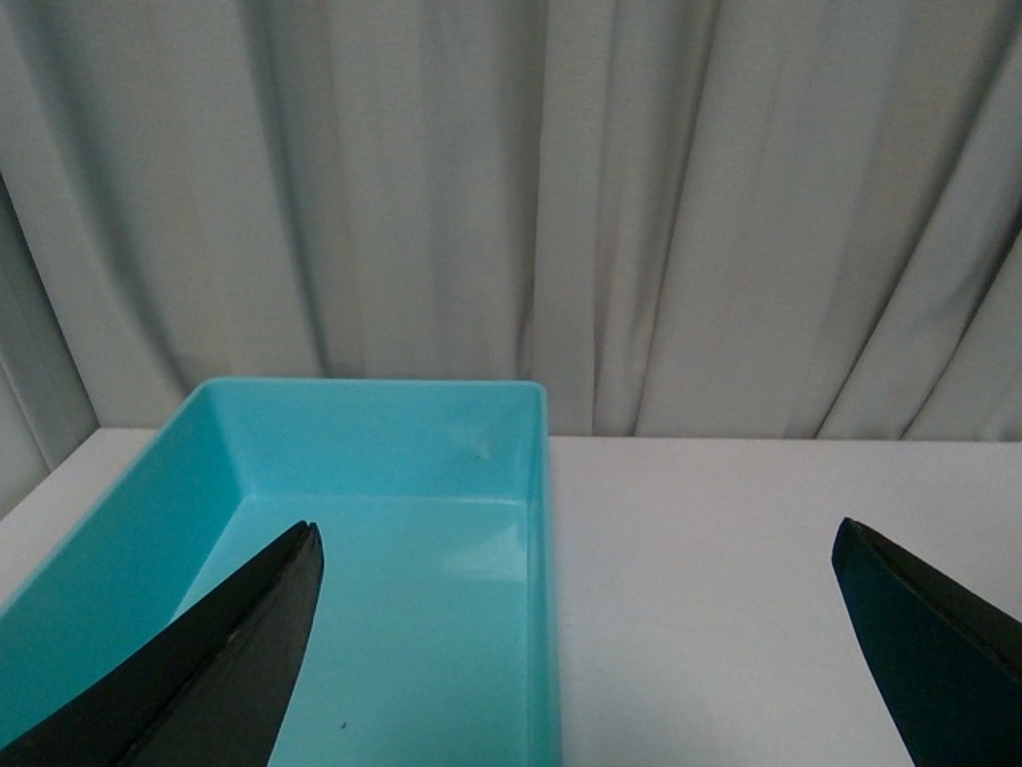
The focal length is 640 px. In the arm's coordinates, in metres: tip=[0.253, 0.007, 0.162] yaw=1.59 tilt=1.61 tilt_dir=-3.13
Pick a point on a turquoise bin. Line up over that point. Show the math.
Turquoise bin: at (384, 529)
Where the gripper would land: below the picture
Offset right in the picture: about -0.093 m
Offset up in the picture: about 0.280 m
Picture right, in the arm's axes = (cos(yaw), sin(yaw)) = (cos(1.59), sin(1.59)) = (-0.019, 1.000)
Picture up, in the arm's axes = (-sin(yaw), cos(yaw)) = (-1.000, -0.019)
Move = offset right * picture right + offset up * picture up = -0.093 * (-0.019, 1.000) + 0.280 * (-1.000, -0.019) = (-0.278, -0.098) m
Goal = tip + move = (0.253, 0.007) + (-0.278, -0.098) = (-0.025, -0.091) m
Length of the move = sqrt((-0.278)^2 + (-0.098)^2) = 0.295 m
Lined up already (within 0.02 m)? 0.295 >= 0.02, so no
